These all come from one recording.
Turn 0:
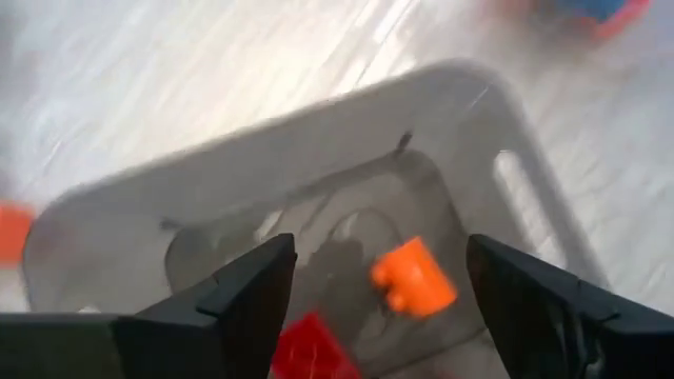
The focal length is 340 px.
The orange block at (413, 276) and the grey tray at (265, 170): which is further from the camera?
The grey tray.
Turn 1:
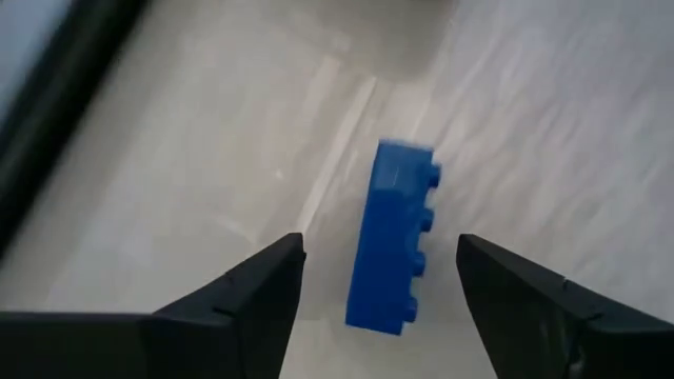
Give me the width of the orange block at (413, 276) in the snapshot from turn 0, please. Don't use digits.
Three centimetres.
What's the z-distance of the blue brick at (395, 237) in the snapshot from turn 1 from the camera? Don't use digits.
Twelve centimetres.
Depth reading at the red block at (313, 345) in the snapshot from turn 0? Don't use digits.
Seventeen centimetres.
